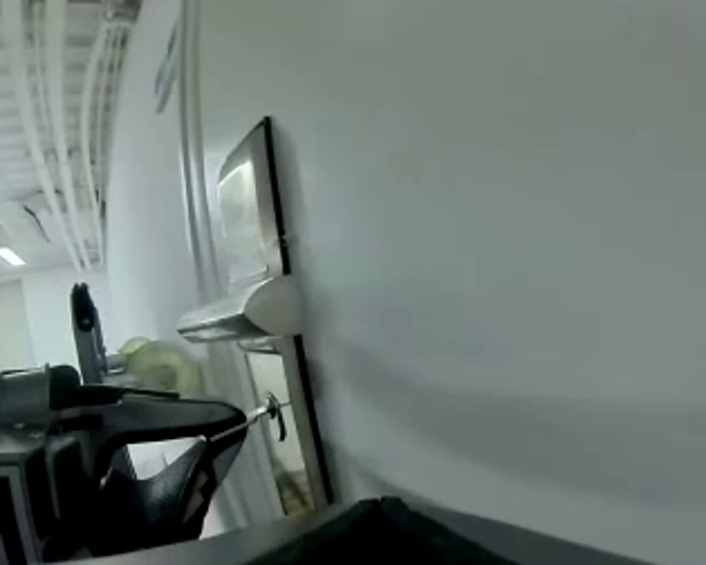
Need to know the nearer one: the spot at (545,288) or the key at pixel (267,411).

spot at (545,288)

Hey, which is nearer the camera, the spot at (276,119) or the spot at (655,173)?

spot at (655,173)

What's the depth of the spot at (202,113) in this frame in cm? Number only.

31.5

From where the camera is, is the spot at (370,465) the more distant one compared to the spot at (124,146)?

no

